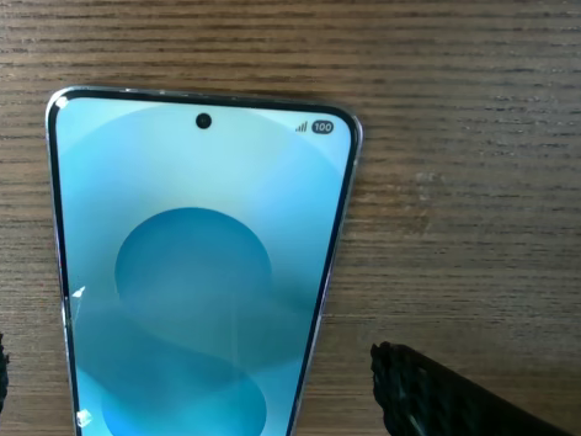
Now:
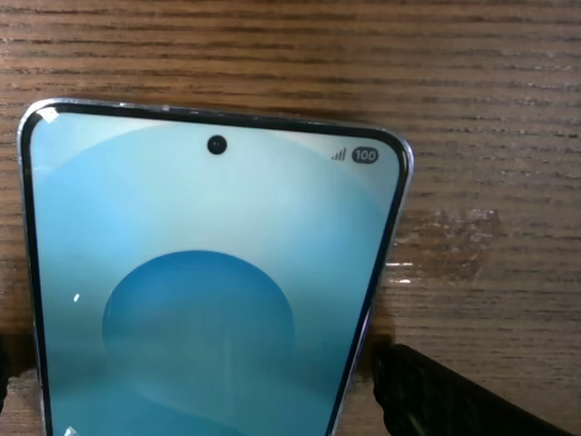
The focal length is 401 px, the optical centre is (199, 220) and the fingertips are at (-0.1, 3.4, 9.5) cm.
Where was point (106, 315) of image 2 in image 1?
[118, 265]
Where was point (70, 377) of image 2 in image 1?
[88, 320]
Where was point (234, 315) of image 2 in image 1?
[221, 263]
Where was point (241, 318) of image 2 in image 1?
[228, 265]
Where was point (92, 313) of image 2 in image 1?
[107, 264]
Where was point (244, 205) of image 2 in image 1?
[226, 169]
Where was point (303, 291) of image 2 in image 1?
[277, 241]
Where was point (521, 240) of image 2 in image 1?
[462, 199]
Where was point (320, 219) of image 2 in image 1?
[288, 181]
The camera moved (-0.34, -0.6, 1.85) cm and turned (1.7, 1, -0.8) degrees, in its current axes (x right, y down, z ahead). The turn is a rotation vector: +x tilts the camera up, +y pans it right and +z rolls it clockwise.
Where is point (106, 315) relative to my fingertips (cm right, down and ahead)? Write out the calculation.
In image 1: (118, 265)
Lens distortion: small
Without the rotation = (118, 265) rotated by (-1.7, -1, 0.8) degrees = (110, 276)
Disparity in y = 276 - 315 = -39 px
Pixels from centre = 276 - 220 = 56 px
Depth = (focal length * move down - pixels from centre * move ahead) / disparity = (401 * (-0.6) - 56 * 1.85) / (-39) = (-240.6 - 103.6) / (-39) = -344.2 / (-39) = 8.8 cm
Right of the camera = (x - centre x) * depth / focal length = (106 - 199) * 8.8 / 401 = -2.0 cm
Down from the camera = (y - centre y) * depth / focal length = (315 - 220) * 8.8 / 401 = 2.1 cm
Offset = (right, down, depth) - fingertips = (-2.0, 2.1, 8.8) - (-0.1, 3.4, 9.5) = (-1.9, -1.3, -0.7) cm
Between the fingers? maybe
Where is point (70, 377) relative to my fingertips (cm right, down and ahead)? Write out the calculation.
In image 1: (88, 320)
Lens distortion: small
Without the rotation = (88, 320) rotated by (-1.7, -1, 0.8) degrees = (78, 332)
Disparity in y = 332 - 377 = -45 px
Pixels from centre = 332 - 220 = 112 px
Depth = (focal length * move down - pixels from centre * move ahead) / disparity = (401 * (-0.6) - 112 * 1.85) / (-45) = (-240.6 - 207.2) / (-45) = -447.8 / (-45) = 10.0 cm
Right of the camera = (x - centre x) * depth / focal length = (70 - 199) * 10.0 / 401 = -3.2 cm
Down from the camera = (y - centre y) * depth / focal length = (377 - 220) * 10.0 / 401 = 3.9 cm
Offset = (right, down, depth) - fingertips = (-3.2, 3.9, 10.0) - (-0.1, 3.4, 9.5) = (-3.1, 0.5, 0.5) cm
Between the fingers? maybe
